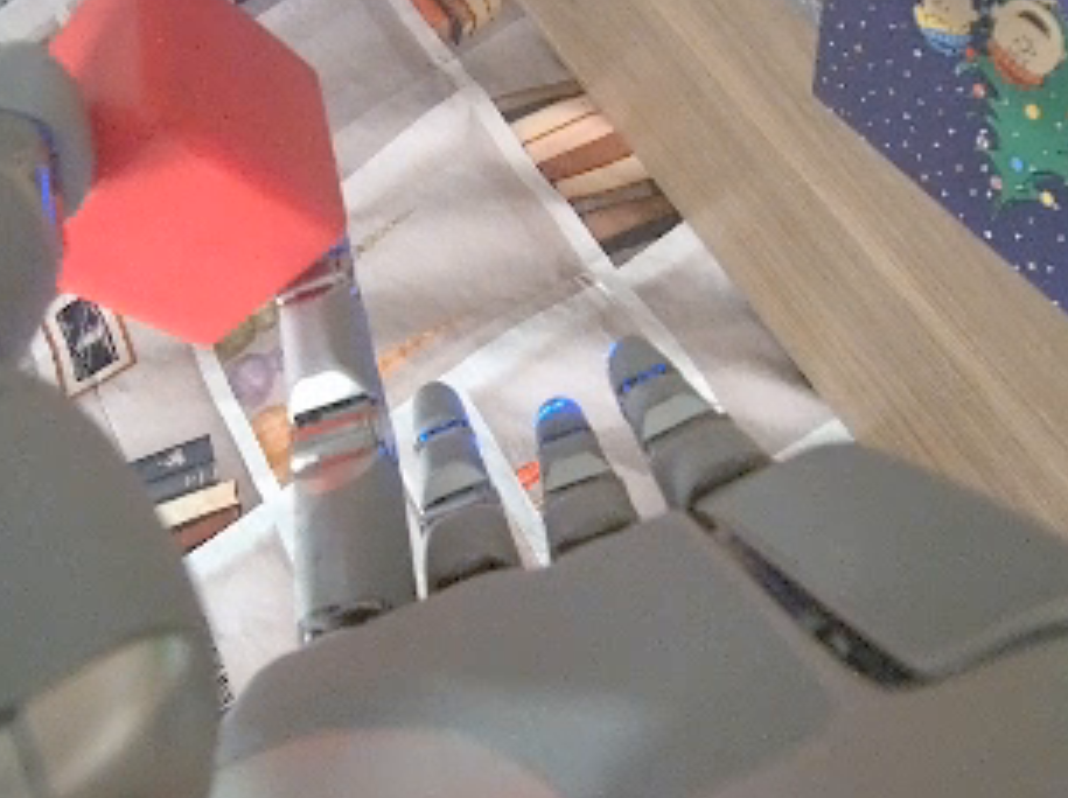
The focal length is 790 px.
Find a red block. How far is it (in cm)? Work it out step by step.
Position in the image: (208, 218)
Edge pixels: (69, 288), (276, 41)
Size in pixels = √((276 - 69)² + (288 - 41)²) = 322 px
Actual size ≈ 6.0 cm
Depth = focal length · actual size / size in pixels = 790 · 6.0 / 322 = 14.7 cm
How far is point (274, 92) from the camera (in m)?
0.152
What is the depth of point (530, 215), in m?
0.643
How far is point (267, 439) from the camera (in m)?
0.627
